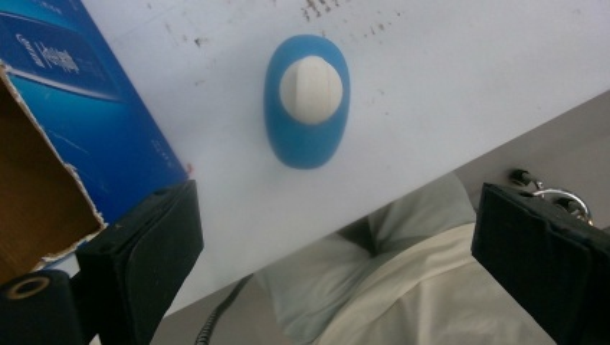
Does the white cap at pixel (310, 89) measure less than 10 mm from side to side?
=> nope
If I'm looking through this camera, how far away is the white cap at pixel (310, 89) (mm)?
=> roughly 155 mm
